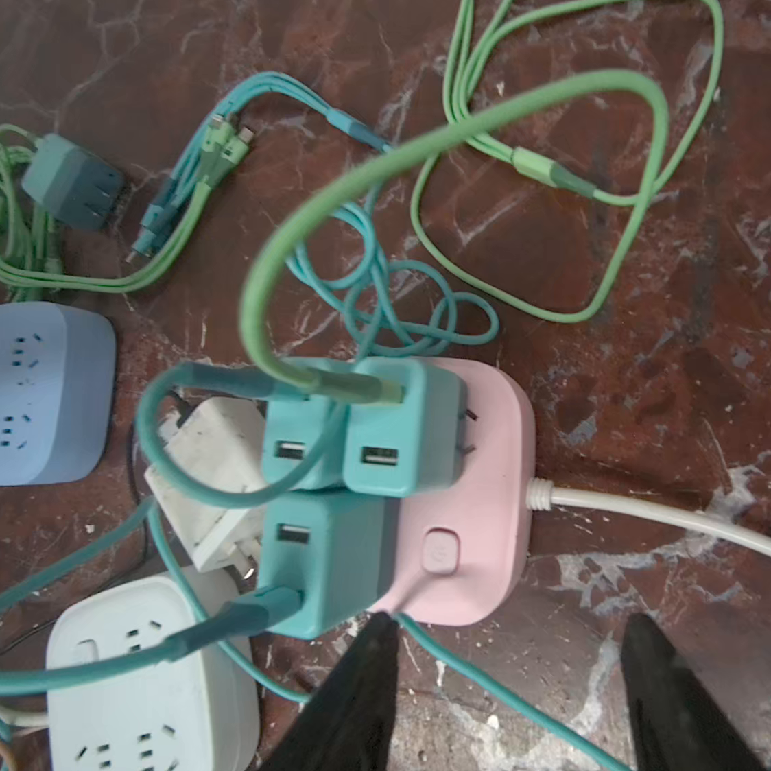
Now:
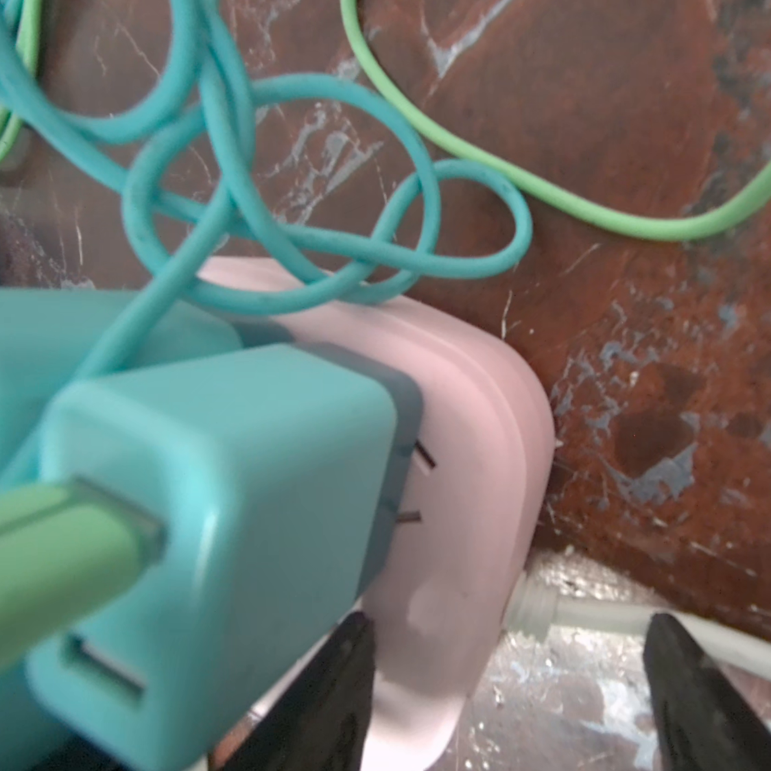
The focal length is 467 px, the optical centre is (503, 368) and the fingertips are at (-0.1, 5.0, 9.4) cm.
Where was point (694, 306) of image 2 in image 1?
[589, 346]
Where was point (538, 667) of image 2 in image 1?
[522, 559]
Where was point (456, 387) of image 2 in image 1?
[485, 375]
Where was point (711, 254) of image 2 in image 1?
[595, 323]
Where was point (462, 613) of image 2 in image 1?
[503, 488]
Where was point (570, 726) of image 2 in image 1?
[542, 593]
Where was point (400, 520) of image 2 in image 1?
[465, 451]
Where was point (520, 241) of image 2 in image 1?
[494, 328]
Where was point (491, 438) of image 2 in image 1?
[506, 398]
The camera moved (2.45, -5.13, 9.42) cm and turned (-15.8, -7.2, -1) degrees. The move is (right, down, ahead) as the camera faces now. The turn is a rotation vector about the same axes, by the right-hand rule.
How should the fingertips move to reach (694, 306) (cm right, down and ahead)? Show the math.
Same point in image 1: (589, 346)
Lens distortion: small
Without the rotation = (589, 346) rotated by (15.8, 7.2, 1) degrees = (660, 211)
Disparity in y = 211 − 306 = -95 px
Pixels from centre = 211 − 368 = -157 px
Depth = (focal length × move down − pixels from centre × move ahead) ÷ disparity = (467 × (-5.13) − (-157) × 9.42) ÷ (-95) = (-2395.71 − (-1478.94)) ÷ (-95) = -916.77 ÷ (-95) = 9.7 cm
Right of the camera = (x − centre x) × depth ÷ focal length = (694 − 503) × 9.7 ÷ 467 = 4.0 cm
Down from the camera = (y − centre y) × depth ÷ focal length = (306 − 368) × 9.7 ÷ 467 = -1.3 cm
Offset = (right, down, depth) − fingertips = (4.0, -1.3, 9.7) − (-0.1, 5.0, 9.4) = (4.1, -6.3, 0.3) cm
If I closed now, would that point be between the fingertips? no
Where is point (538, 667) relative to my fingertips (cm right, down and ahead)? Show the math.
Same point in image 1: (522, 559)
Lens distortion: small
Without the rotation = (522, 559) rotated by (15.8, 7.2, 1) degrees = (576, 423)
Disparity in y = 423 − 667 = -244 px
Pixels from centre = 423 − 368 = 55 px
Depth = (focal length × move down − pixels from centre × move ahead) ÷ disparity = (467 × (-5.13) − 55 × 9.42) ÷ (-244) = (-2395.71 − 518.1) ÷ (-244) = -2913.81 ÷ (-244) = 11.9 cm
Right of the camera ≈ 0.9 cm
Down from the camera ≈ 7.1 cm
Offset = (right, down, depth) − fingertips = (0.9, 7.1, 11.9) − (-0.1, 5.0, 9.4) = (1.0, 2.1, 2.5) cm
If I closed now, would that point be between the fingertips? no
